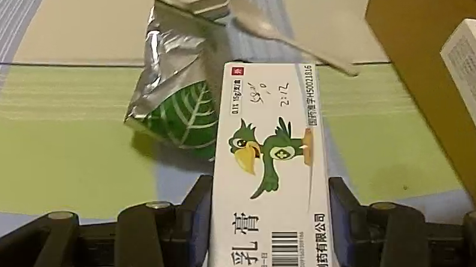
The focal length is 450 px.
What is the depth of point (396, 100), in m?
0.429
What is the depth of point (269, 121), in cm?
16.1
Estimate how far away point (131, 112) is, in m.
0.315
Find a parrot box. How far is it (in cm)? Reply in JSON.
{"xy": [270, 233], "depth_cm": 13.1}
